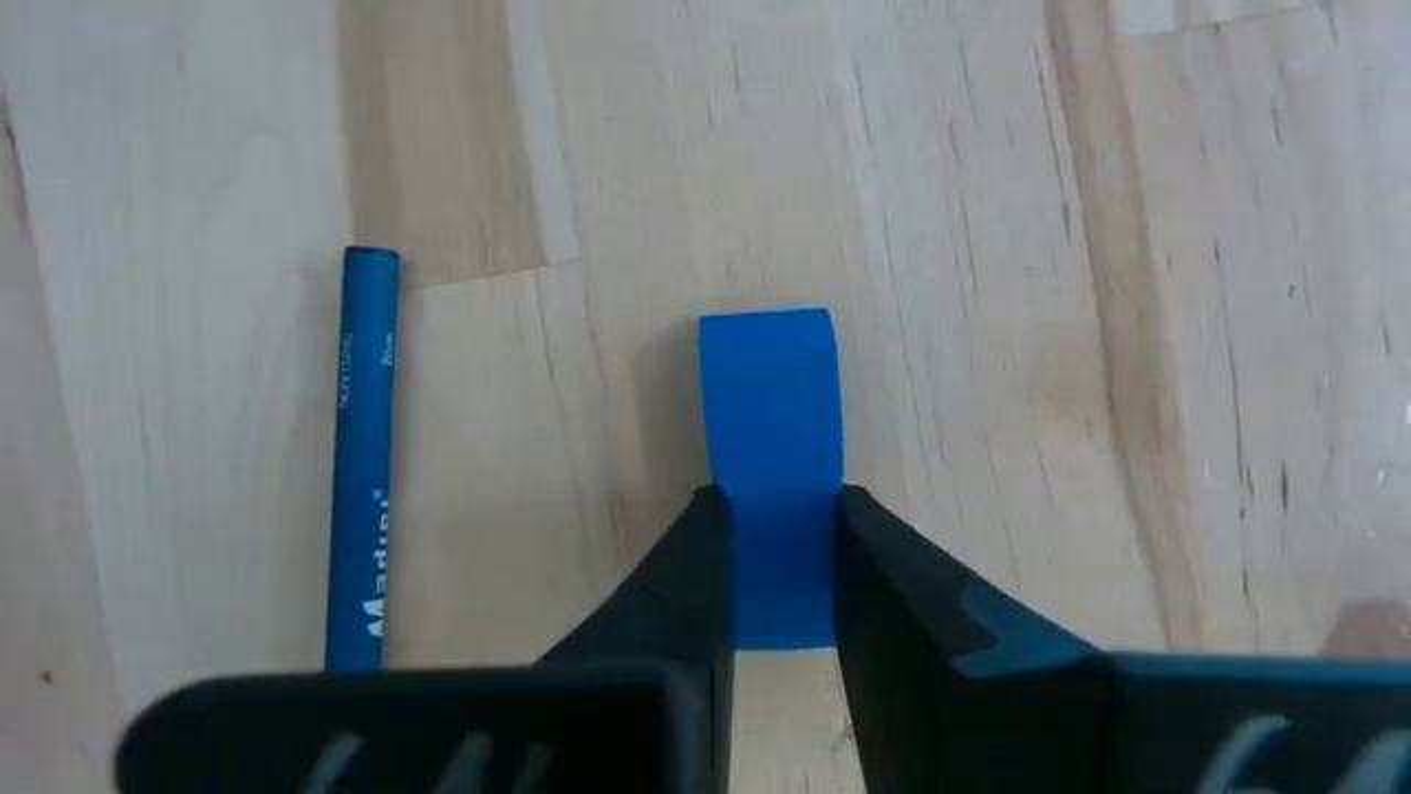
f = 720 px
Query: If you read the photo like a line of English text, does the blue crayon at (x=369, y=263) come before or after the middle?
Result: before
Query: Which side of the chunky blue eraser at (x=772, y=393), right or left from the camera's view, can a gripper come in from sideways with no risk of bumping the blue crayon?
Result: right
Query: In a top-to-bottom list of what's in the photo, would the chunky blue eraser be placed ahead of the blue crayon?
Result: no
